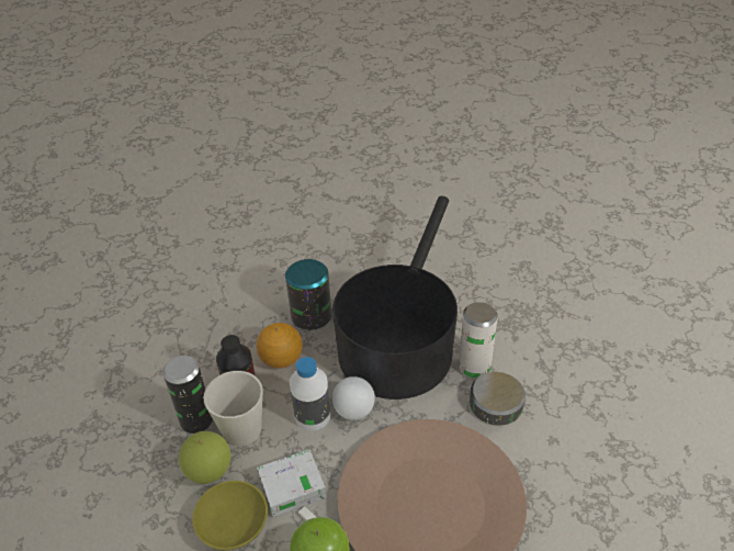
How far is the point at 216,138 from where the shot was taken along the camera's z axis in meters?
1.793

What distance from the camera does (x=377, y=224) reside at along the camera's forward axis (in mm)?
1551

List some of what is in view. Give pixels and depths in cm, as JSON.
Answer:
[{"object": "cup", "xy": [236, 401], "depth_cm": 119.8}, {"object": "bowl", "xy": [229, 515], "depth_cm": 108.7}, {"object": "can", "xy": [308, 294], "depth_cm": 128.0}]

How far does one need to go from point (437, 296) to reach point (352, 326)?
0.529 feet

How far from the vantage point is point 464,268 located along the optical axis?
1.451 m

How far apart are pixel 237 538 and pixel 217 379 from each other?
23.5 cm

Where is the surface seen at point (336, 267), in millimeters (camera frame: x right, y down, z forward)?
(-59, -16, 1462)

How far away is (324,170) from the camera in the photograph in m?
1.690

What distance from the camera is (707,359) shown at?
1277 millimetres

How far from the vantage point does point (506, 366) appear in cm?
127.7

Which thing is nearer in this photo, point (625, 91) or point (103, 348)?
point (103, 348)

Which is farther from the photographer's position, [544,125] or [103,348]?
[544,125]

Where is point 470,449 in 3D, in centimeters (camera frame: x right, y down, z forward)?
(15.4, 26.1, 114.6)

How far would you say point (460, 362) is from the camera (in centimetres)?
125.5

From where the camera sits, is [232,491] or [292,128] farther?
[292,128]

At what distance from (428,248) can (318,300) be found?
20.9 centimetres

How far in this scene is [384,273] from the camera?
130.4 cm

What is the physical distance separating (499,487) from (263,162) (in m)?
0.934
